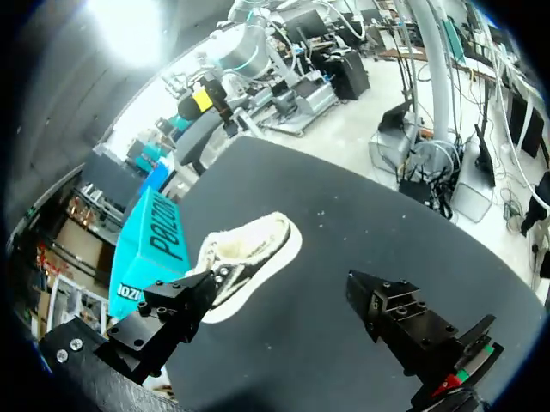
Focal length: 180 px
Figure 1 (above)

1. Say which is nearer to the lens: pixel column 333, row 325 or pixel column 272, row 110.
pixel column 333, row 325
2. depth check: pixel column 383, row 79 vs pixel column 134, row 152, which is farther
pixel column 383, row 79
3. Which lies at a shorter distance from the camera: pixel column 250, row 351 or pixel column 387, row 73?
pixel column 250, row 351
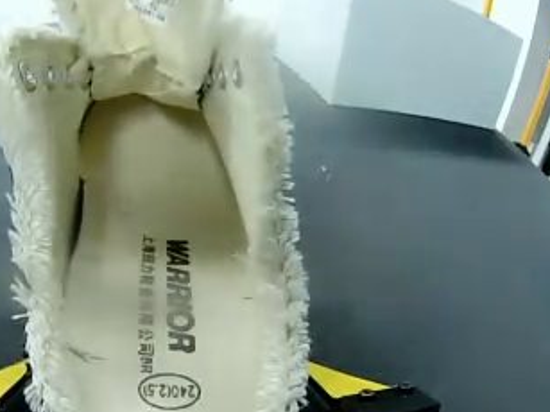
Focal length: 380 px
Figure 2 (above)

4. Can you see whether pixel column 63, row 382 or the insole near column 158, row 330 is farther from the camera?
the insole near column 158, row 330
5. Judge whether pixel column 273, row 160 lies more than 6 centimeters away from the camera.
yep
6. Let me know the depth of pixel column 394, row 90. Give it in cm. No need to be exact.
38 centimeters
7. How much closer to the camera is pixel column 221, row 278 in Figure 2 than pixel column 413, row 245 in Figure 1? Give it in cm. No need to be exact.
8 centimeters
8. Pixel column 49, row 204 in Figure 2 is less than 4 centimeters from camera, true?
nope
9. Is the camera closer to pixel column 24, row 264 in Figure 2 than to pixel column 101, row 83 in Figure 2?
yep
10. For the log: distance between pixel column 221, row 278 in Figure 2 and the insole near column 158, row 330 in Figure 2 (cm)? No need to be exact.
3 centimeters
